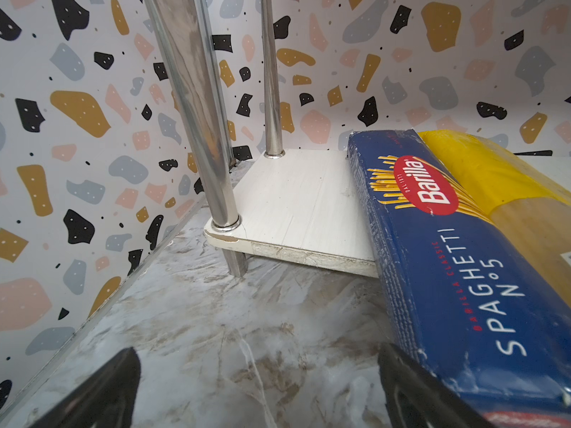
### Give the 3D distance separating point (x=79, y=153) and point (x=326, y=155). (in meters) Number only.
0.307

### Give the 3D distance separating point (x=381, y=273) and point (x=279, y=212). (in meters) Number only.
0.112

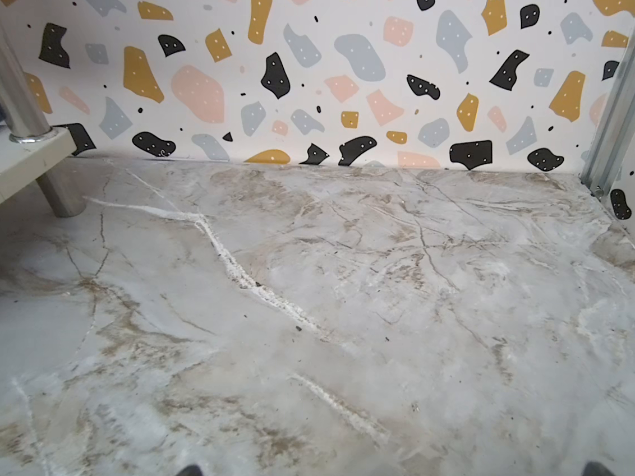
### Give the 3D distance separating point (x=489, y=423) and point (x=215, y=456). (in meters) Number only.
0.146

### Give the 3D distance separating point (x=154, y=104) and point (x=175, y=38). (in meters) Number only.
0.078

